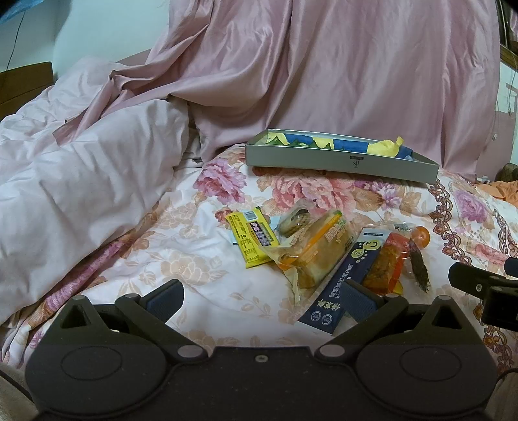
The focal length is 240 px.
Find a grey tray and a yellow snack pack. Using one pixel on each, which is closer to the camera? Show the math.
Grey tray: at (261, 154), depth ≈ 38.3 cm
Yellow snack pack: at (252, 231), depth ≈ 33.1 cm
Comparison: 33.1 < 38.3
Answer: yellow snack pack
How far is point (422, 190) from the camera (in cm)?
36.9
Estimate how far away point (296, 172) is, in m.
0.41
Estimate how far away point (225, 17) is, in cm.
45.8
